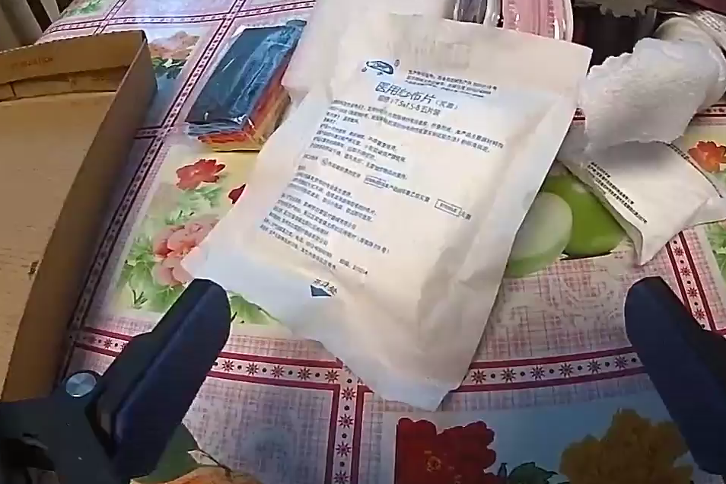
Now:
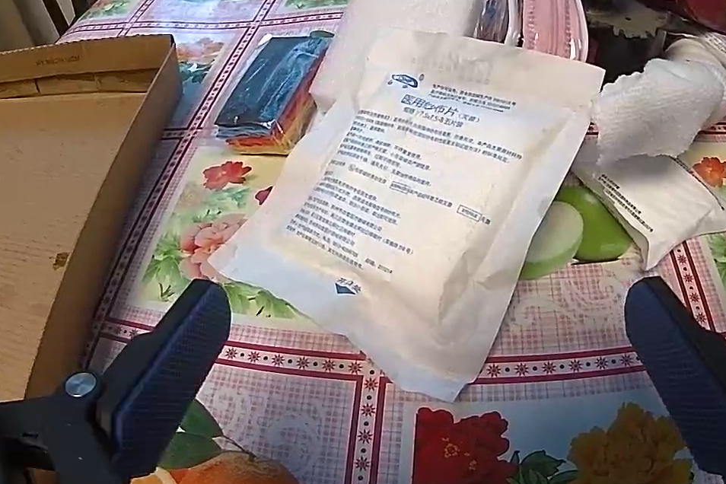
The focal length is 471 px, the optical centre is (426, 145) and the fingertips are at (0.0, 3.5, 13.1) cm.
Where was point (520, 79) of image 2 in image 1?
[501, 62]
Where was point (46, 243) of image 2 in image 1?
[18, 251]
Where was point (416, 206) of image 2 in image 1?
[392, 202]
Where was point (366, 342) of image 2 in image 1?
[342, 348]
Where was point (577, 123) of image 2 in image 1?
[562, 108]
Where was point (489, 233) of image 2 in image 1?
[470, 228]
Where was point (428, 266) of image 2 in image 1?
[406, 266]
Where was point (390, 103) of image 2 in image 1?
[364, 92]
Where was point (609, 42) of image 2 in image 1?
[596, 22]
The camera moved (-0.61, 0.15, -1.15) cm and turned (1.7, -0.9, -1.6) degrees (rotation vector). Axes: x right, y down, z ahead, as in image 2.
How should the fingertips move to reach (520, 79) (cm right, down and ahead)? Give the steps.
Same point in image 1: (501, 62)
Lens distortion: small
With the camera's turn undone = (501, 62) rotated by (-1.7, 0.9, 1.6) degrees = (510, 78)
Disparity in x = 510 - 520 = -10 px
Pixels from centre = 510 - 426 = 84 px
Depth = (focal length * move right - pixels from centre * move ahead) / disparity = (471 * (-0.61) - 84 * (-1.15)) / (-10) = (-287.31 - (-96.6)) / (-10) = -190.71 / (-10) = 19.1 cm
Right of the camera = (x - centre x) * depth / focal length = (520 - 426) * 19.1 / 471 = 3.8 cm
Down from the camera = (y - centre y) * depth / focal length = (79 - 145) * 19.1 / 471 = -2.7 cm
Offset = (right, down, depth) - fingertips = (3.8, -2.7, 19.1) - (0.0, 3.5, 13.1) = (3.8, -6.2, 6.0) cm
Is that point where the fingertips would close? no
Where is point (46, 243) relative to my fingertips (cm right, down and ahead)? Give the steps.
Same point in image 1: (18, 251)
Lens distortion: too large to triangulate
Estimated depth ~ 17.3 cm
Right of the camera ~ -18.9 cm
Down from the camera ~ 4.9 cm
Offset = (right, down, depth) - fingertips = (-18.9, 4.9, 17.3) - (0.0, 3.5, 13.1) = (-18.9, 1.4, 4.2) cm
Is that point where the fingertips would close? no
